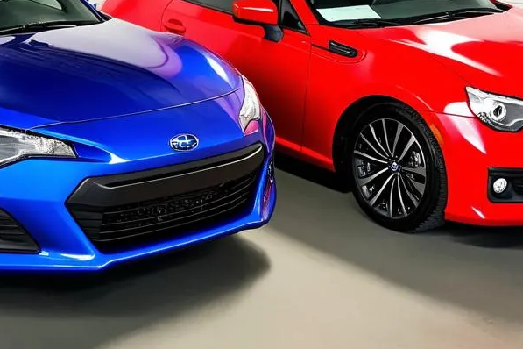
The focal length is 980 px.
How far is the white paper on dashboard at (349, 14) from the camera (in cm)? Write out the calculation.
Endpoints: (319, 14), (375, 11)
Physical span ~ 29.5 cm
Apparent span = sqrt((375 - 319)**2 + (14 - 11)**2) = 56 px
Depth = focal length * physical span / apparent span = 980 * 29.5 / 56 = 516.2 cm
